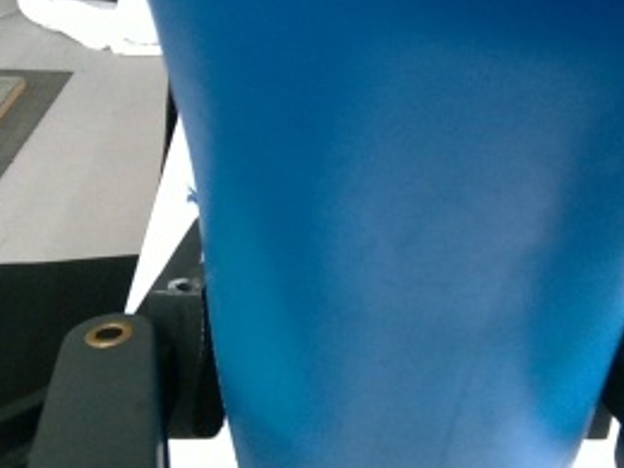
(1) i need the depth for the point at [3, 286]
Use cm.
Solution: 37.6 cm, roughly.
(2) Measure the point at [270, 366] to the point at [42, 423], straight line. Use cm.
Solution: Roughly 2.7 cm in a straight line.
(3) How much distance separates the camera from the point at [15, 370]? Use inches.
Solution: Around 13.1 in.
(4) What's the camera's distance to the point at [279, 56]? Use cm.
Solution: Somewhere near 4.2 cm.
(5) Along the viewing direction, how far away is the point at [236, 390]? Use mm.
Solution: I'd estimate 77 mm.
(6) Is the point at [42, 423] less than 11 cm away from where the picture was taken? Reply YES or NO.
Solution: YES
